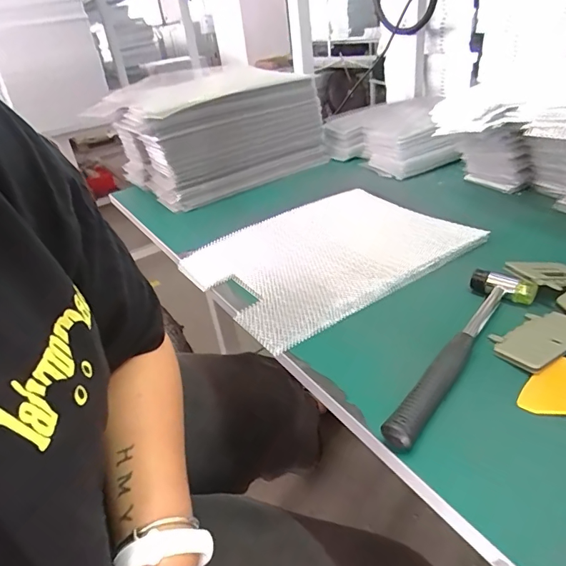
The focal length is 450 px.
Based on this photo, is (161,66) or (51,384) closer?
(51,384)

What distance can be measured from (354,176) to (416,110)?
170 millimetres

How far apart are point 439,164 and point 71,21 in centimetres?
147.0

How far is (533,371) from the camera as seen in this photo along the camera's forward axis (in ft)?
1.23

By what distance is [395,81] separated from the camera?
1173 mm

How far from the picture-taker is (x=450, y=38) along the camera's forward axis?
998 mm

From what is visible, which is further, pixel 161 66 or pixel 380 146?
pixel 161 66

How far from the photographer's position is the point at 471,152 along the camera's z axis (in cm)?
69.1

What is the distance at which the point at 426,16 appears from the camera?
3.453 feet

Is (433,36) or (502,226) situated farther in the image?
(433,36)

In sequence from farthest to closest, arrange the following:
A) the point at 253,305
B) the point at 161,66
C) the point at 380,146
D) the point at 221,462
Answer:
the point at 161,66, the point at 380,146, the point at 221,462, the point at 253,305

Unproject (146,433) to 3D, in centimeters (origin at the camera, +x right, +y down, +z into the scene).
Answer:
(-11.1, 12.2, 36.4)

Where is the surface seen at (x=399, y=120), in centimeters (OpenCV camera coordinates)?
(22.1, -31.0, 85.2)

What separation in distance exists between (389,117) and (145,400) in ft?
2.43

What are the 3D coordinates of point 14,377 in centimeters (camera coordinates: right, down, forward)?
(-13.2, 4.7, 22.1)

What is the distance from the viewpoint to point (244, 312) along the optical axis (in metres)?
0.50

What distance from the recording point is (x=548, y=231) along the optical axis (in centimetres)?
57.6

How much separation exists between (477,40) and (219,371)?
2.903 ft

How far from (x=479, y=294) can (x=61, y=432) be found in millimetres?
413

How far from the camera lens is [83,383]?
262 mm

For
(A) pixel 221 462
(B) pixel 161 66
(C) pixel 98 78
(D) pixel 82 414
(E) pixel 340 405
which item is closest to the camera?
(D) pixel 82 414

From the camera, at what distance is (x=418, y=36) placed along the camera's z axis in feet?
3.46

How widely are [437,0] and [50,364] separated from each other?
1.13 m
